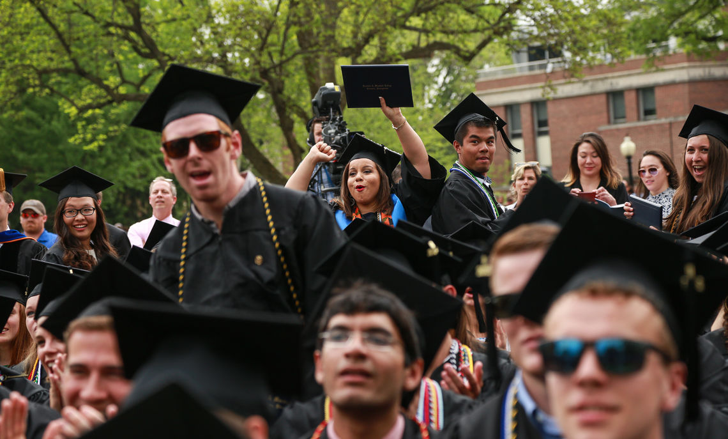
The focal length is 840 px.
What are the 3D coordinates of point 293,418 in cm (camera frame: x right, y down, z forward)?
(-31, 88, 376)

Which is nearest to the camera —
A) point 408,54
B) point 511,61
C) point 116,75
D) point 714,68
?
point 408,54

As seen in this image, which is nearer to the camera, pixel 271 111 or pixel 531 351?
pixel 531 351

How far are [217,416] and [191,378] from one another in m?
0.31

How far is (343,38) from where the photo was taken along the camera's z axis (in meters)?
15.8

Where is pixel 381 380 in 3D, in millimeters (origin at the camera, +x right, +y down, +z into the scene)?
(64, 585, 3068)

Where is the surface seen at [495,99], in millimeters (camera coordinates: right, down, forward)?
(6109, -5589, 39281)

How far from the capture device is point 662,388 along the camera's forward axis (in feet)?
7.46

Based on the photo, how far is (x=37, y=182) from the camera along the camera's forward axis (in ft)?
73.1

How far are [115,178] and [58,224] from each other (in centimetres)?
1519

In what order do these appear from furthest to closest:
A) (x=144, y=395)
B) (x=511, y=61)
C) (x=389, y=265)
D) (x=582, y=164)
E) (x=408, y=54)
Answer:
(x=511, y=61)
(x=408, y=54)
(x=582, y=164)
(x=389, y=265)
(x=144, y=395)

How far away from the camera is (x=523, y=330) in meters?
2.79

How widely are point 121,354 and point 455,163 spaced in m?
4.40

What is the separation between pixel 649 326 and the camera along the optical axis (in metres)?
2.27

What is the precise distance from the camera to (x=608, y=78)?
118 ft

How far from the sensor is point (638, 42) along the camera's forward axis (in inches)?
711

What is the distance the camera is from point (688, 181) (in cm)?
708

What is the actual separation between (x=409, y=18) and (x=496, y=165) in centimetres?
1929

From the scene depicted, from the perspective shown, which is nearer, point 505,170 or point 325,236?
point 325,236

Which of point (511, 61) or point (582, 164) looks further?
point (511, 61)

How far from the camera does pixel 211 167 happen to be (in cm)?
367

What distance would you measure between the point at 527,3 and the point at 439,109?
314 inches

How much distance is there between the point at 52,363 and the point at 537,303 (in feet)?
9.50
